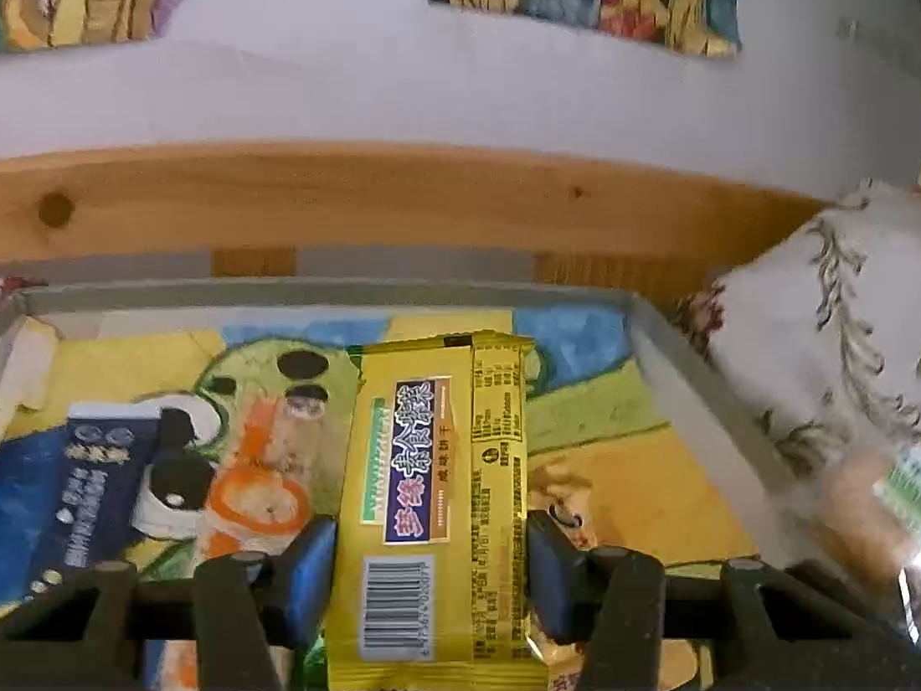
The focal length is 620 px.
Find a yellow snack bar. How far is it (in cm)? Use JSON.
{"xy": [425, 610], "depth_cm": 12.6}
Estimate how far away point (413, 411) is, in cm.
15.7
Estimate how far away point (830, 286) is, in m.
0.27
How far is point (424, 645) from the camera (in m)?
0.12
